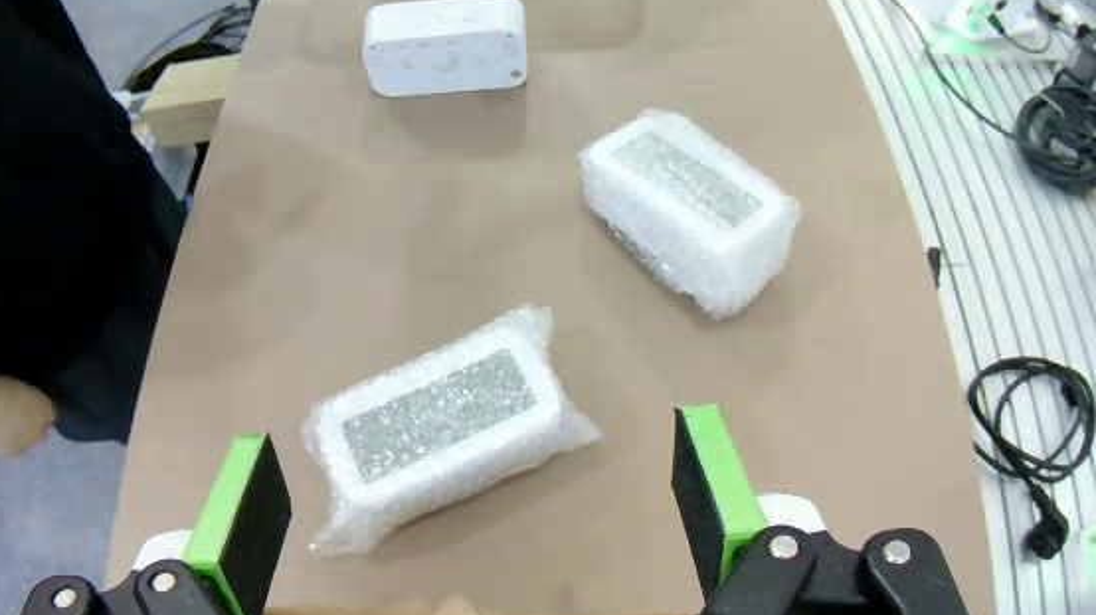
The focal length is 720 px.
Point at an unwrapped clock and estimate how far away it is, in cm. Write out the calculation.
Position in the image: (446, 48)
Endpoints: (362, 53), (525, 39)
Apparent size = sqrt((525 - 362)^2 + (53 - 39)^2) = 164 px
True size ≈ 13.5 cm
Distance = focal length * true size / apparent size = 720 * 13.5 / 164 = 59.3 cm
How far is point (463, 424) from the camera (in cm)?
40.1
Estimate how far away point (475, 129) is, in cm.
59.3
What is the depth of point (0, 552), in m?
1.336
